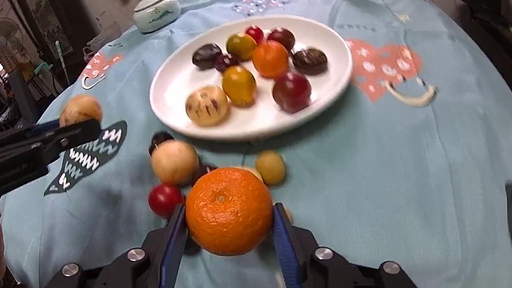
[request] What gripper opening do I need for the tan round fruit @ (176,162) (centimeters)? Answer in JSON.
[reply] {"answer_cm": 4.6}
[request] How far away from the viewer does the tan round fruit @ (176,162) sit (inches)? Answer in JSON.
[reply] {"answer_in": 8.0}
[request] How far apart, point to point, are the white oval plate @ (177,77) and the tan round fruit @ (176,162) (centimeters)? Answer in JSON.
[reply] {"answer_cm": 17.1}
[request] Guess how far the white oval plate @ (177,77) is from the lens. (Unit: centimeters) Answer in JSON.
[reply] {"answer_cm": 32.5}
